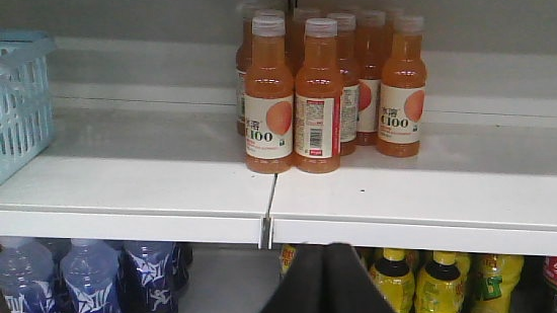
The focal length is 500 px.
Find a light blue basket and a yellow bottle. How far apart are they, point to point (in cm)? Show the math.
Light blue basket: pixel (25, 100), depth ≈ 63.2 cm
Yellow bottle: pixel (498, 271), depth ≈ 75.5 cm
Offset in the image plane ≈ 68.0 cm
Depth offset = 75.5 − 63.2 = 12.3 cm
Distance = √(offset in the image plane² + depth offset²) = √(68.0² + 12.3²) = 69.1 cm
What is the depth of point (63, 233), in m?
0.567
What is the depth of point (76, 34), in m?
0.831
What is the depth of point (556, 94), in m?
0.858
